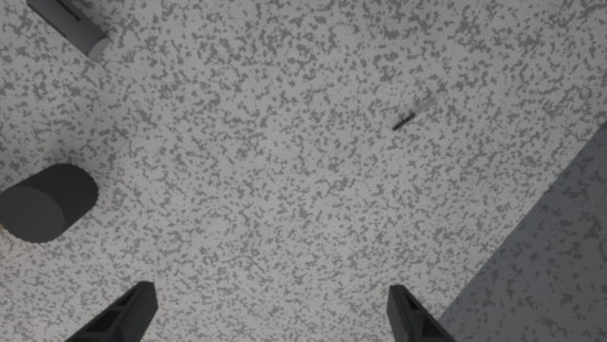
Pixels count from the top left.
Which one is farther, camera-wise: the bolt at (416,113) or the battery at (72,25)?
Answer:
Farther: the bolt
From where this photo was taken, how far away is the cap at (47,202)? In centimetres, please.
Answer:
Approximately 15.9 centimetres.
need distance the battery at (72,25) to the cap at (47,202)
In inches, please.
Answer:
~3.3 inches
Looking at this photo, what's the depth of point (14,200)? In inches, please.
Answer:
The camera is 6.2 inches from point (14,200).
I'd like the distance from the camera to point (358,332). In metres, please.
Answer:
I'd estimate 0.239 metres.
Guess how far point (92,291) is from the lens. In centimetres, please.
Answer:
Somewhere near 21.7 centimetres.
